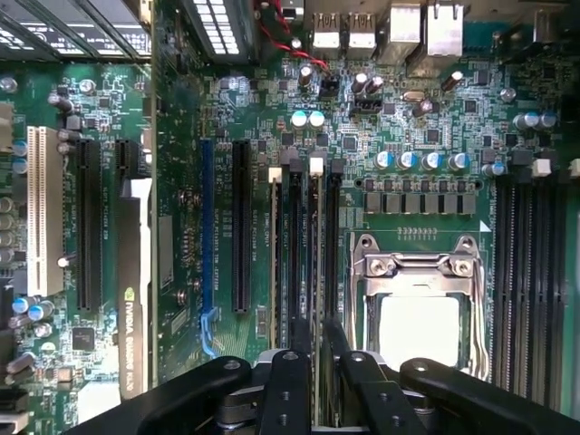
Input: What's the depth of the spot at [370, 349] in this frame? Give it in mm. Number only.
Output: 191
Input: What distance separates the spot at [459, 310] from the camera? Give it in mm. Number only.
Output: 192
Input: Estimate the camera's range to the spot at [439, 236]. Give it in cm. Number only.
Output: 19.5
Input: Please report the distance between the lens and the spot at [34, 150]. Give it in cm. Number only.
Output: 17.6
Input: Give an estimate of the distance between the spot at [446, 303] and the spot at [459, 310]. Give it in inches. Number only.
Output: 0.3
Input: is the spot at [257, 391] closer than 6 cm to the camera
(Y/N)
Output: N
